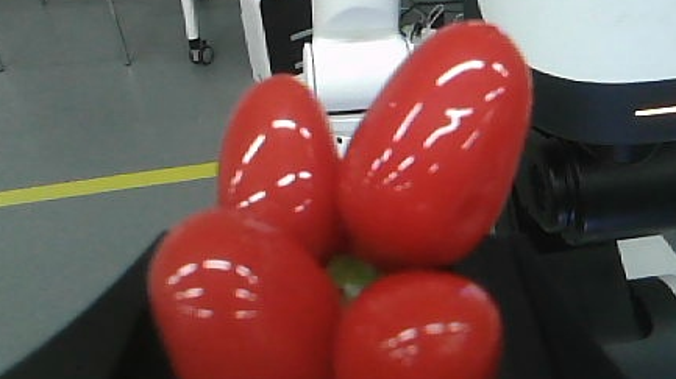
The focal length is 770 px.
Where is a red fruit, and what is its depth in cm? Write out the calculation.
Pixel: (244, 301)
Edge pixels: (177, 375), (339, 314)
Span in the image = √((339 - 177)² + (375 - 314)²) = 173 px
True span ≈ 1.8 cm
Depth = focal length · true span / span in the image = 770 · 1.8 / 173 = 8.0 cm
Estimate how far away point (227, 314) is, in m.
0.077
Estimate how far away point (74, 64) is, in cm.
260.9
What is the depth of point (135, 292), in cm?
9.7
